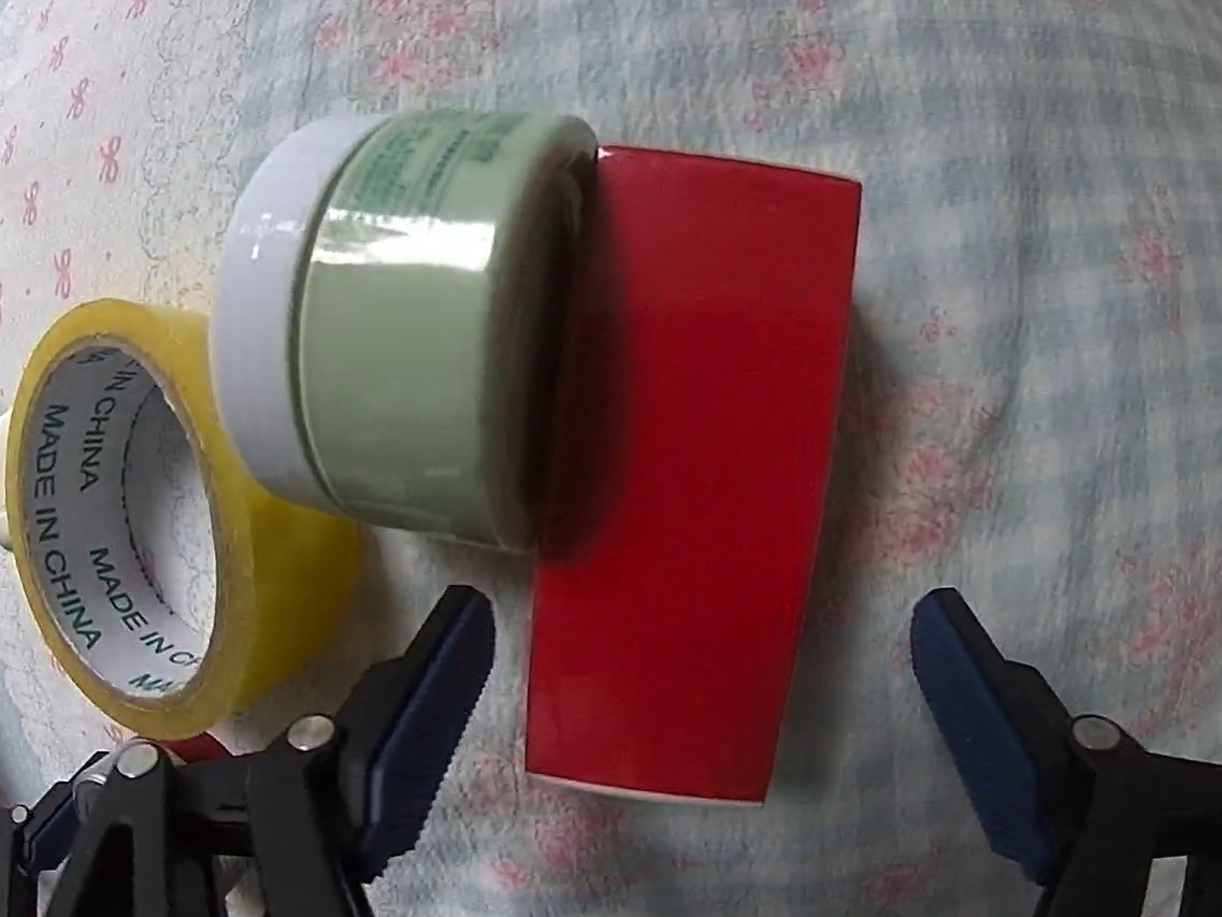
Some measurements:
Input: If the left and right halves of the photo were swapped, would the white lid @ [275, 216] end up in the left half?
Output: No
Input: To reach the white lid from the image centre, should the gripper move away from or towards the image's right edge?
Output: Away from
